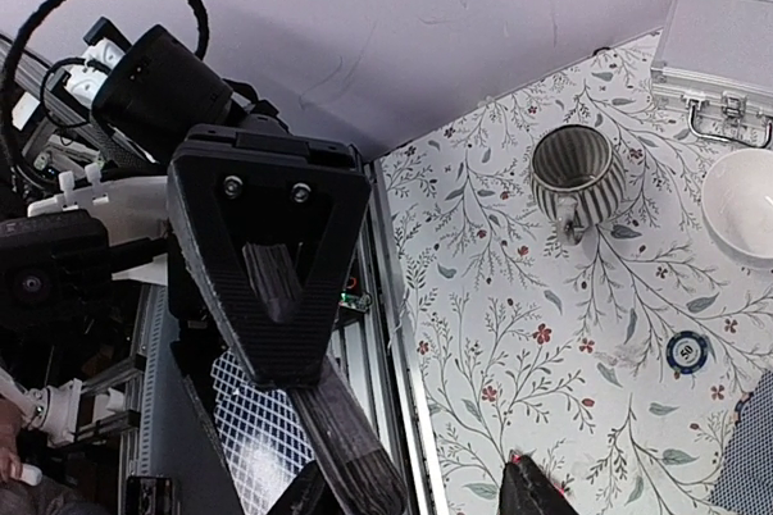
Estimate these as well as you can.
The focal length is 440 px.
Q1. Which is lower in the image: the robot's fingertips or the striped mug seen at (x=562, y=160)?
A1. The robot's fingertips.

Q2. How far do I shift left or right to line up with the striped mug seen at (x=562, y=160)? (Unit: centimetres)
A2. Right by 15.5 centimetres.

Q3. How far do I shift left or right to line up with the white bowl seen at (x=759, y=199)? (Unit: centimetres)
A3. Right by 33.5 centimetres.

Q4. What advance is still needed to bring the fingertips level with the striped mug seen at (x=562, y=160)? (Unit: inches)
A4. Around 14.4 inches.

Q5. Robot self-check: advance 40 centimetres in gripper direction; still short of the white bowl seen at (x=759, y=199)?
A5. No.

